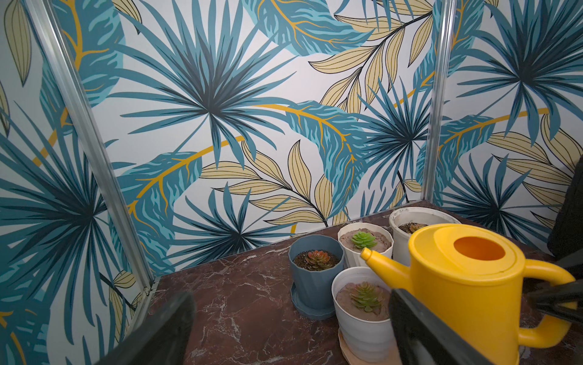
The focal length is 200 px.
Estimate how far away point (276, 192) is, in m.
0.76
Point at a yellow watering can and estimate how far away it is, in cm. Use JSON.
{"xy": [468, 269], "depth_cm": 19.1}
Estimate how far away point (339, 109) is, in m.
0.76
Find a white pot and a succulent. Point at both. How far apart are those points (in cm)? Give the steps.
White pot: at (353, 256), depth ≈ 48.9 cm
Succulent: at (363, 240), depth ≈ 52.8 cm
Offset in the image plane ≈ 4.6 cm
Depth offset = 52.8 - 48.9 = 3.9 cm
Straight-line distance = √(offset in the image plane² + depth offset²) = √(4.6² + 3.9²) = 6.0 cm
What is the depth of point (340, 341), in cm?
41.2
